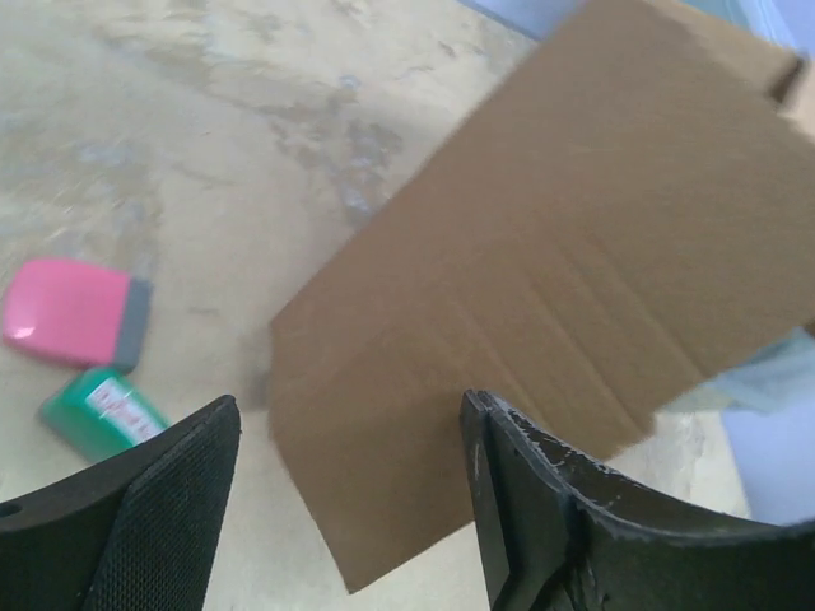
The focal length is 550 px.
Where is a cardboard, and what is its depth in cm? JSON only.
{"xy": [643, 222], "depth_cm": 13.3}
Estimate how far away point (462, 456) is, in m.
0.159
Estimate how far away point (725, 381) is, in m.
0.438
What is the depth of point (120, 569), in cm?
7.9
